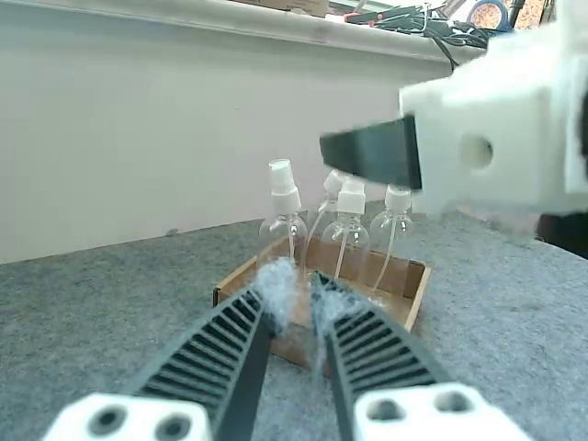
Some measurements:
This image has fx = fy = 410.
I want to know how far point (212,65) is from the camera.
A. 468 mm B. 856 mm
A.
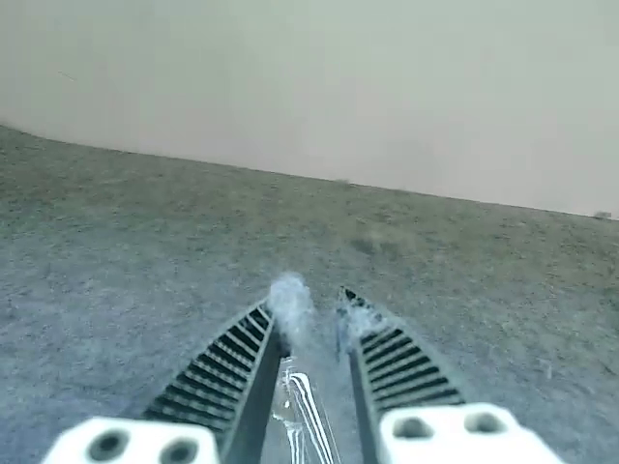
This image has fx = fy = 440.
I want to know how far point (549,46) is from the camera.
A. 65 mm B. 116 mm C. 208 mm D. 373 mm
D.
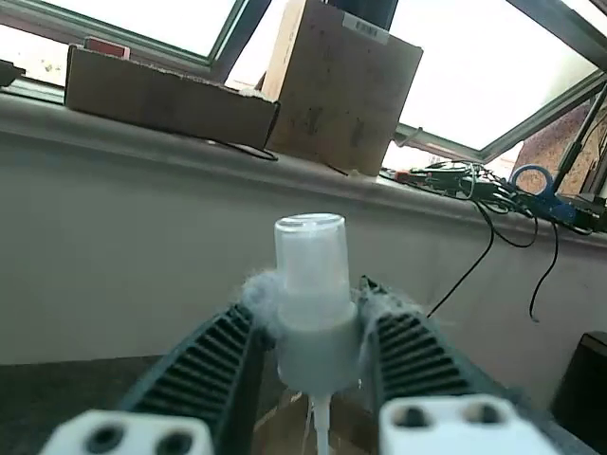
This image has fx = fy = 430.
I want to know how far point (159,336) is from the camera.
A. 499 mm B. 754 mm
A.
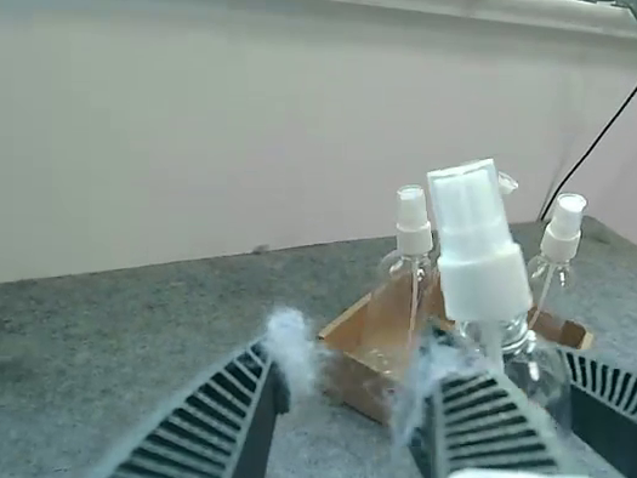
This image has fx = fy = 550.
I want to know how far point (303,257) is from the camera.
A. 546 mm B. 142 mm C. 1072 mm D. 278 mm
A.
